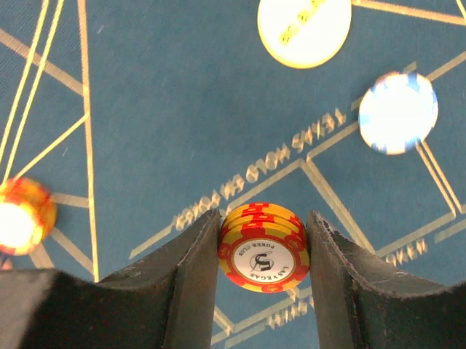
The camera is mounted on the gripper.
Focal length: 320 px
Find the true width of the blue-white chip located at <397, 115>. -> 42 millimeters.
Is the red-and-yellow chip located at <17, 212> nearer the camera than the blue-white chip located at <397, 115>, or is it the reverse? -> The blue-white chip.
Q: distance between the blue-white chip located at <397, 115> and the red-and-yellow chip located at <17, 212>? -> 233 millimeters.
